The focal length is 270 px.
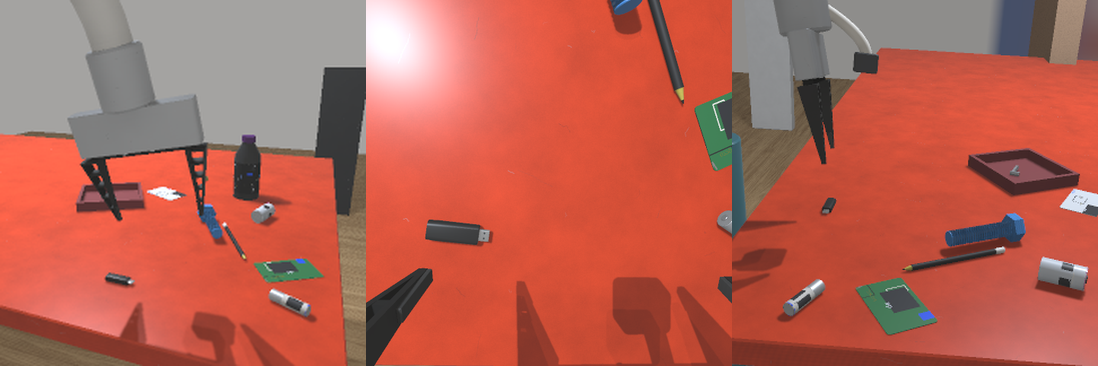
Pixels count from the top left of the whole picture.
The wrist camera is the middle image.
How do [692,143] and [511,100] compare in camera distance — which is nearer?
[511,100]

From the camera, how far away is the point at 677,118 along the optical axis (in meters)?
0.209

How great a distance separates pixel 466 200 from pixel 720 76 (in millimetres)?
215

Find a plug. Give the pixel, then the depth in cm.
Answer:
(455, 232), 18.0 cm

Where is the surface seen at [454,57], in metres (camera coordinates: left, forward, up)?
(0.062, 0.180, 0.083)

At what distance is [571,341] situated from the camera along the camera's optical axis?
0.208 metres

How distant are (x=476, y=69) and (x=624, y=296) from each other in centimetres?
19.9

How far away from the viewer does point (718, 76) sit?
212 millimetres

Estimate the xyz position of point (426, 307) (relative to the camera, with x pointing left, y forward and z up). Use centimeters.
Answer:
(8.5, 18.9, -8.6)

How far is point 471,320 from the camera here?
19.4 cm

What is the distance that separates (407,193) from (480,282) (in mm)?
79

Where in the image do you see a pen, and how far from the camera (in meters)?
(667, 47), 0.197 meters

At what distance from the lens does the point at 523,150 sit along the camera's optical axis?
0.192 meters

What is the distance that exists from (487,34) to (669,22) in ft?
0.438

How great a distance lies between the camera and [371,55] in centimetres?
17.2

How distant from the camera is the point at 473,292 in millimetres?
193

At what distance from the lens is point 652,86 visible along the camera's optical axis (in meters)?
0.204
